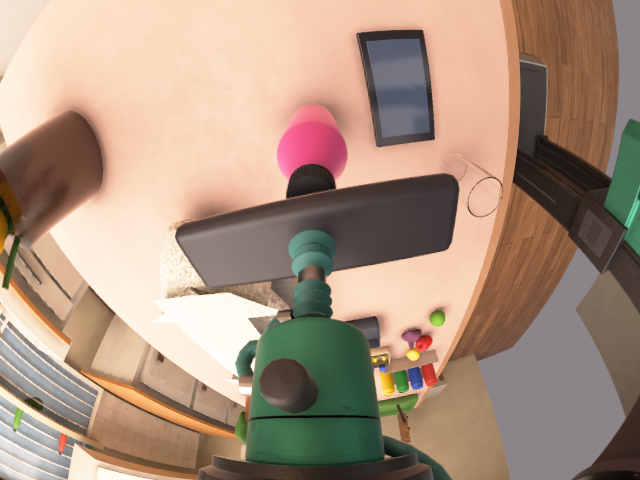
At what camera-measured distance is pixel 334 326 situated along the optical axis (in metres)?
0.068

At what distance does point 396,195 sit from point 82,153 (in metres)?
0.514

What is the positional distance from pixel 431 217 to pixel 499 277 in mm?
2282

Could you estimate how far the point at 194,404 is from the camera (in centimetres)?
163.7

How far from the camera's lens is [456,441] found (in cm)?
194.2

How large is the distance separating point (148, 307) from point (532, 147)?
1.729 m

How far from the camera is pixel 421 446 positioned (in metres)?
2.050

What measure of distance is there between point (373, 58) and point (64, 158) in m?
0.523

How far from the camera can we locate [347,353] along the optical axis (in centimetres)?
6.2

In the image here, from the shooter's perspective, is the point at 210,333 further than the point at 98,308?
No

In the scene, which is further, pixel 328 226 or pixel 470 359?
pixel 470 359

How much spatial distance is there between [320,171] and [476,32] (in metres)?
0.386

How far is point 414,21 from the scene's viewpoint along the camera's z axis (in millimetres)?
229

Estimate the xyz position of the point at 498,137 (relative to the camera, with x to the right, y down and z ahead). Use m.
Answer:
(0.329, -0.189, 0.334)

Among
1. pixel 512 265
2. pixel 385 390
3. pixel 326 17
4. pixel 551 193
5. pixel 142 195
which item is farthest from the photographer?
pixel 512 265

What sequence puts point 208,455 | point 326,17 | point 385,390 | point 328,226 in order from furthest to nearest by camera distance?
1. point 208,455
2. point 385,390
3. point 326,17
4. point 328,226

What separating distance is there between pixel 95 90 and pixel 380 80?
1.643ft

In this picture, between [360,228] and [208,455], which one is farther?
[208,455]

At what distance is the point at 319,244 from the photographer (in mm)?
114

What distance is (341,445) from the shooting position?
0.041 meters

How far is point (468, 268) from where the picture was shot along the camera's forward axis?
539mm

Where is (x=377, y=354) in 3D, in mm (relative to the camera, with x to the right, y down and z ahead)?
(194, 387, 741)

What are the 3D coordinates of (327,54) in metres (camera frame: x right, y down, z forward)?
(0.010, -0.259, 0.269)
